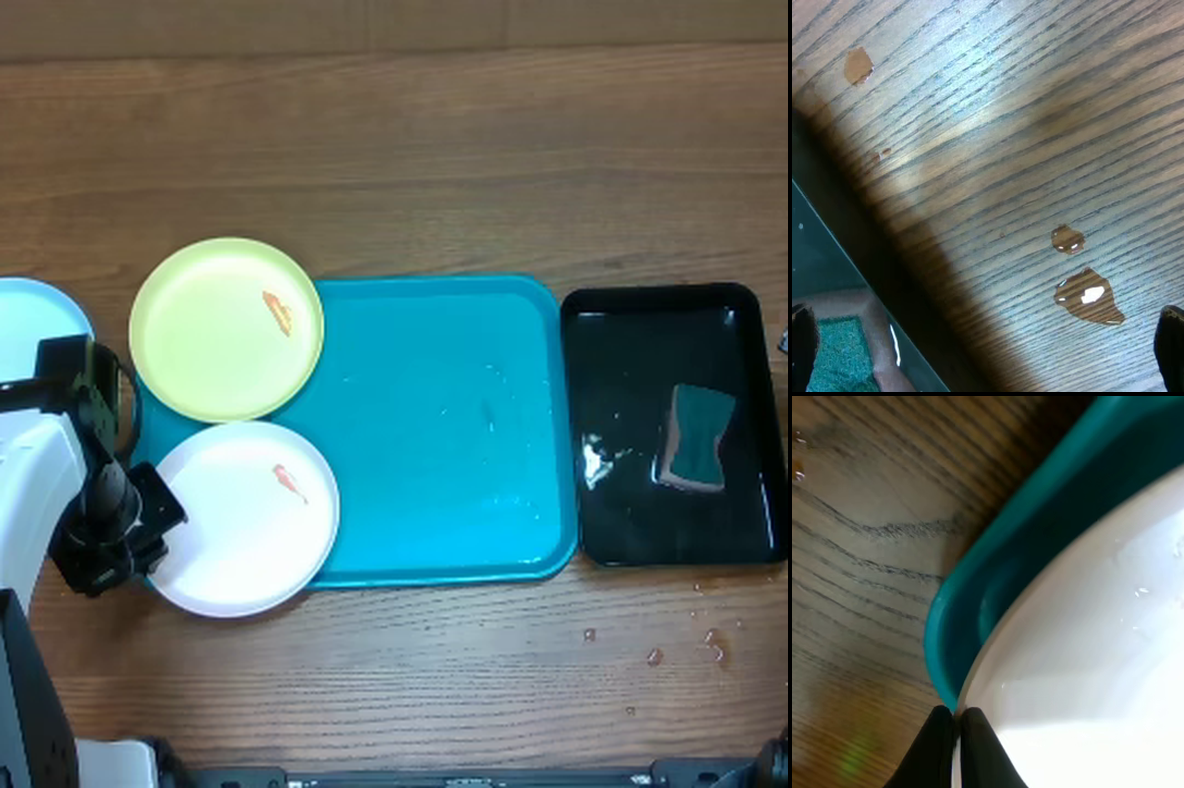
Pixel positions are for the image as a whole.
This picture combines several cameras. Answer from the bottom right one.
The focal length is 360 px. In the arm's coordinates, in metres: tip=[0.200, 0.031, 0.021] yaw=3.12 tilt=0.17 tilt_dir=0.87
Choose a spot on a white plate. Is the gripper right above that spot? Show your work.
White plate: at (1155, 618)
Going straight down, the gripper lands at: (958, 681)
Gap right in the picture ≈ 0.055 m
Gap up in the picture ≈ 0.020 m
Picture right, in the arm's axes = (cos(yaw), sin(yaw)) = (cos(3.12), sin(3.12)) = (-1.000, 0.022)
Picture up, in the arm's axes = (-sin(yaw), cos(yaw)) = (-0.022, -1.000)
Move = gap right × picture right + gap up × picture up = 0.055 × (-1.000, 0.022) + 0.020 × (-0.022, -1.000) = (-0.055, -0.019) m
Goal = tip + move = (0.200, 0.031) + (-0.055, -0.019) = (0.145, 0.012) m
Distance to move = √((-0.055)² + (-0.019)²) = 0.058 m
Lined up (within 0.02 m)? 0.058 ≥ 0.02, so no
